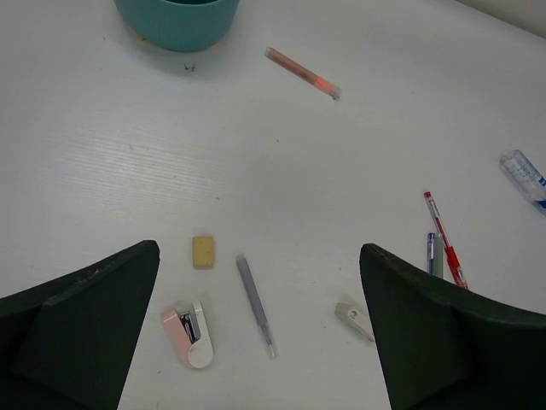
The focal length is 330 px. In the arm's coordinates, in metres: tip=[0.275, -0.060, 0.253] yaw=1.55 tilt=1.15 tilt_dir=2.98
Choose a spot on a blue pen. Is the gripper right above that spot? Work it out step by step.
Blue pen: at (431, 237)
Going straight down, the gripper lands at: (198, 275)
Gap right in the picture ≈ 0.317 m
Gap up in the picture ≈ 0.060 m
Picture right, in the arm's axes = (cos(yaw), sin(yaw)) = (cos(1.55), sin(1.55)) = (0.021, 1.000)
Picture up, in the arm's axes = (-sin(yaw), cos(yaw)) = (-1.000, 0.021)
Move = gap right × picture right + gap up × picture up = 0.317 × (0.021, 1.000) + 0.060 × (-1.000, 0.021) = (-0.053, 0.318) m
New position = tip + move = (0.275, -0.060) + (-0.053, 0.318) = (0.222, 0.258) m
Length of the move = √((-0.053)² + 0.318²) = 0.322 m
Lined up (within 0.02 m)? 0.322 ≥ 0.02, so no
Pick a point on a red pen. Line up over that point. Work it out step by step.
Red pen: at (454, 262)
Going straight down, the gripper lands at: (198, 275)
Gap right in the picture ≈ 0.352 m
Gap up in the picture ≈ 0.024 m
Picture right, in the arm's axes = (cos(yaw), sin(yaw)) = (cos(1.55), sin(1.55)) = (0.021, 1.000)
Picture up, in the arm's axes = (-sin(yaw), cos(yaw)) = (-1.000, 0.021)
Move = gap right × picture right + gap up × picture up = 0.352 × (0.021, 1.000) + 0.024 × (-1.000, 0.021) = (-0.017, 0.353) m
New position = tip + move = (0.275, -0.060) + (-0.017, 0.353) = (0.258, 0.293) m
Length of the move = √((-0.017)² + 0.353²) = 0.353 m
Lined up before moving (within 0.02 m)? 0.353 ≥ 0.02, so no
